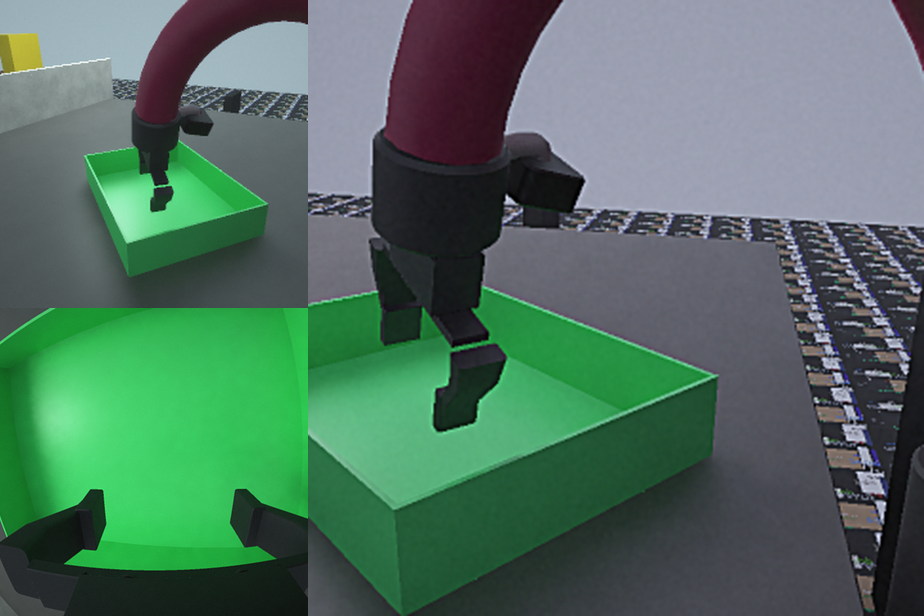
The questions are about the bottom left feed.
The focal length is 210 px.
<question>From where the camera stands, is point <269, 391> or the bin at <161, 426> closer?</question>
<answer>Of point <269, 391> and the bin at <161, 426>, the camera is closer to point <269, 391>.</answer>
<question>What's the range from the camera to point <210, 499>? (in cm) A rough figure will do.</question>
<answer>Along the camera's viewing axis, point <210, 499> is 18 centimeters out.</answer>
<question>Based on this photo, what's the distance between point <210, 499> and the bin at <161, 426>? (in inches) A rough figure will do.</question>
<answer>The estimated distance from the bin at <161, 426> to point <210, 499> is 3 inches.</answer>
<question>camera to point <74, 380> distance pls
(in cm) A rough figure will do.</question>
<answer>Looking through the camera, point <74, 380> is about 19 centimeters away.</answer>
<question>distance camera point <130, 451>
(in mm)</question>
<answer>The estimated depth of point <130, 451> from the camera is 193 millimeters.</answer>
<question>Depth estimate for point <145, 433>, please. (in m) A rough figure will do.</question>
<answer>Measured from the camera, point <145, 433> is 0.18 meters away.</answer>
